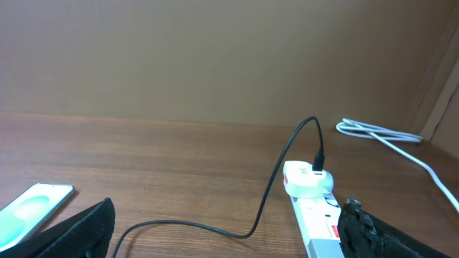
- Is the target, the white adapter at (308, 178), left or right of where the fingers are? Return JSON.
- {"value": "right"}
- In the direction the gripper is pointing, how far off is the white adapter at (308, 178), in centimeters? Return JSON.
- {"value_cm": 21.0}
